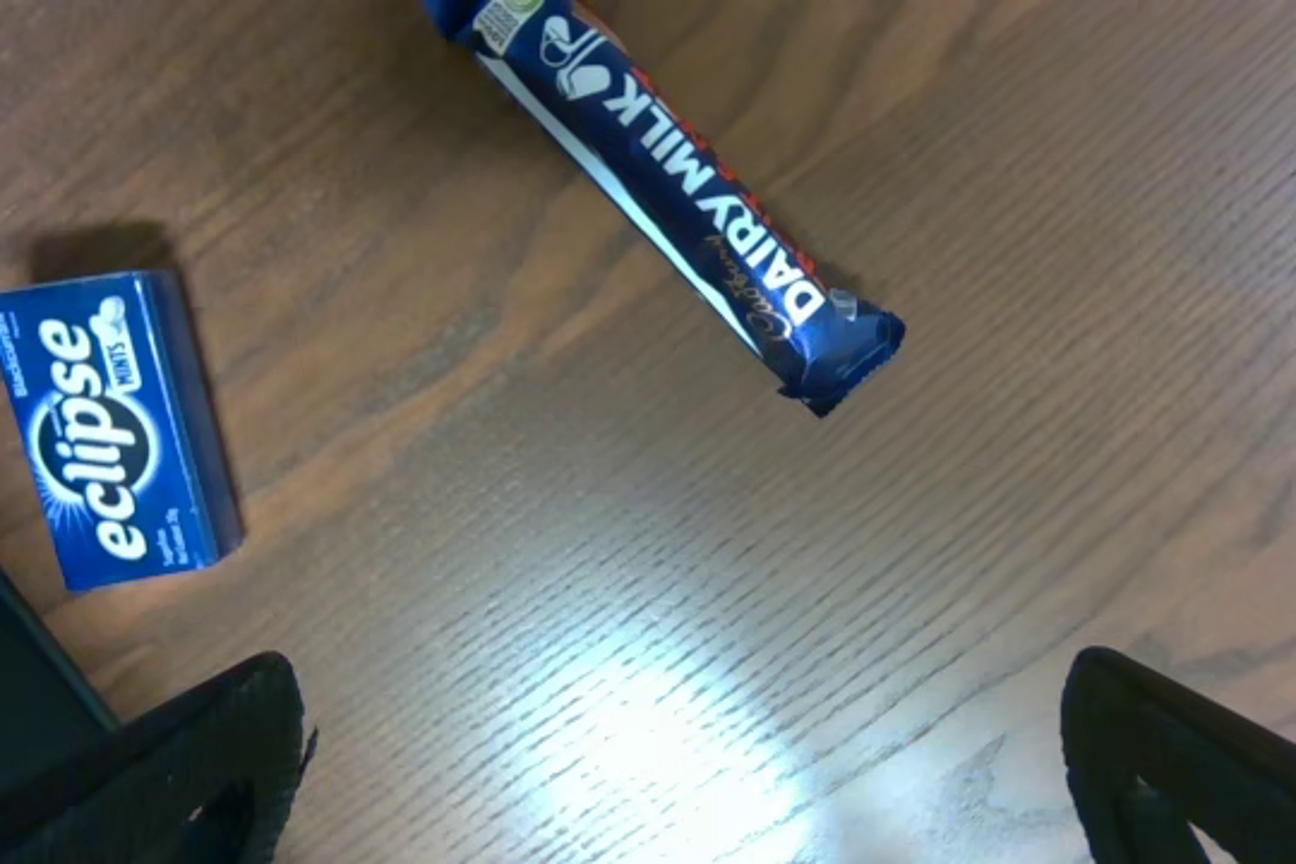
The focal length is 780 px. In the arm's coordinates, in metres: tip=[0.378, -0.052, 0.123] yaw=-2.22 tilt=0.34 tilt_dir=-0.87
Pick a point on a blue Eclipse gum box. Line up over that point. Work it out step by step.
Blue Eclipse gum box: pixel (92, 334)
Where the gripper would land: (635, 502)
Error right in the image ≈ -0.135 m
Error up in the image ≈ 0.047 m
Image right, in the arm's axes = (cos(yaw), sin(yaw)) = (cos(-2.22), sin(-2.22)) = (-0.605, -0.797)
Image up, in the arm's axes = (-sin(yaw), cos(yaw)) = (0.797, -0.605)
Move = error right × image right + error up × image up = -0.135 × (-0.605, -0.797) + 0.047 × (0.797, -0.605) = (0.119, 0.079) m
Target = tip + move = (0.378, -0.052) + (0.119, 0.079) = (0.497, 0.027) m
Length of the move = √(0.119² + 0.079²) = 0.143 m
Lined up before the move (within 0.02 m)? 0.143 ≥ 0.02, so no
